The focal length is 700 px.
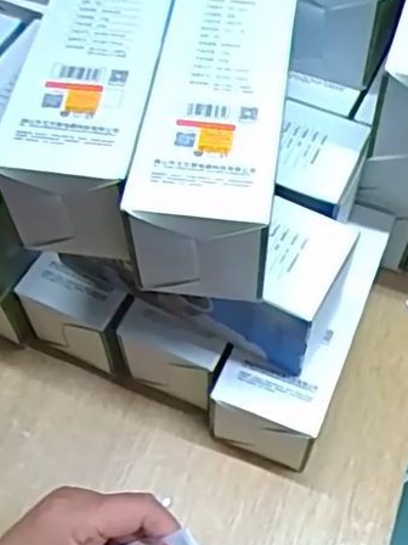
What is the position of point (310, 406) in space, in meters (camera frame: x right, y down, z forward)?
(0.065, 0.082, 0.421)

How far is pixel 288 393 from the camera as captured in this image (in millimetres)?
425

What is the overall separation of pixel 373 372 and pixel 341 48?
8.93 inches

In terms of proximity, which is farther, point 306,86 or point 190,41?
point 306,86

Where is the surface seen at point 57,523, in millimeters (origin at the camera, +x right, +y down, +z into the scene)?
(-79, 135, 378)

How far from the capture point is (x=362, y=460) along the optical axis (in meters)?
0.47

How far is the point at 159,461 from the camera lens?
1.550 feet

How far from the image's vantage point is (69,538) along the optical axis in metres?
0.38

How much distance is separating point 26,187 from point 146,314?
0.14m

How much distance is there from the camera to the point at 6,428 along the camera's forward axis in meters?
0.49

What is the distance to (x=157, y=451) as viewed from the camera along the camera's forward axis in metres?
0.48

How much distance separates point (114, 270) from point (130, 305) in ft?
0.09

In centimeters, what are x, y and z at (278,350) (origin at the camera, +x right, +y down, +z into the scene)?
(4.4, 4.6, 41.2)

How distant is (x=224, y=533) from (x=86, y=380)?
0.480 ft

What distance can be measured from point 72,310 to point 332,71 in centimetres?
22.9

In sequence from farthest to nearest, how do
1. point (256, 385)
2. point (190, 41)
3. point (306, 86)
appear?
point (306, 86) → point (256, 385) → point (190, 41)

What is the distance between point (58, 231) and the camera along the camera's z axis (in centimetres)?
37.2

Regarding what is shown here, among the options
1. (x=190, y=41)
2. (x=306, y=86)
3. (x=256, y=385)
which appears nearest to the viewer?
(x=190, y=41)

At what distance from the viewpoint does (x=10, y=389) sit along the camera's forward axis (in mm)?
506

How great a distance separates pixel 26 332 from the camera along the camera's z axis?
0.51 m

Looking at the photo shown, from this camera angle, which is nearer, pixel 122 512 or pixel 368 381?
pixel 122 512

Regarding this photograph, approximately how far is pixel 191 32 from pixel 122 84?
0.168ft

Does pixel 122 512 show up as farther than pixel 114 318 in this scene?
No
